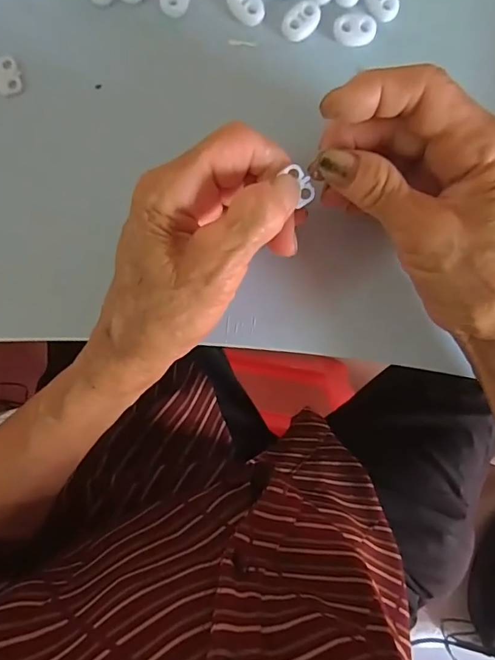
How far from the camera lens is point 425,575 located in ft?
1.386

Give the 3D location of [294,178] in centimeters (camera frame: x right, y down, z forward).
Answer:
(2.1, -6.6, 20.7)

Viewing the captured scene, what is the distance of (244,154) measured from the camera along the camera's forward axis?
0.199m

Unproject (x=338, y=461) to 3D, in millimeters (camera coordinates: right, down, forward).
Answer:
(85, 123, 434)

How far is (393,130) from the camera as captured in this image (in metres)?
0.207

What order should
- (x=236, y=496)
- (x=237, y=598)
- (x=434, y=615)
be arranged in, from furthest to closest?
(x=434, y=615) → (x=236, y=496) → (x=237, y=598)

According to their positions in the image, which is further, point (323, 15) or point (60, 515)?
point (60, 515)

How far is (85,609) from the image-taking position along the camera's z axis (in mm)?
224

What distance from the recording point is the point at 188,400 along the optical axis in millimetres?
424

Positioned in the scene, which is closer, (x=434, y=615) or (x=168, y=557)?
(x=168, y=557)

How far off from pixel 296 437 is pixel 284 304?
21.3 centimetres

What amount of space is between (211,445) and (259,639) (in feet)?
0.680

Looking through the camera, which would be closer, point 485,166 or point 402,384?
point 485,166

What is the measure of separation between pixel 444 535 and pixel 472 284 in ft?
1.089

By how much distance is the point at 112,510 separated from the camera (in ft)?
1.145

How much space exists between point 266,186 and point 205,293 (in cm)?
5.2

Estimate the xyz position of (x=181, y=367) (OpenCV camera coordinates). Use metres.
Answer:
(-0.064, 0.037, 0.454)

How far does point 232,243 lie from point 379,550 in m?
0.328

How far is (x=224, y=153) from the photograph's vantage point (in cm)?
19.7

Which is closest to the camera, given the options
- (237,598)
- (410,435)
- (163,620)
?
(163,620)

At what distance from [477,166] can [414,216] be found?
3.2 centimetres

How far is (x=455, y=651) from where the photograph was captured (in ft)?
2.418

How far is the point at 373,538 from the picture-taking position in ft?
1.317
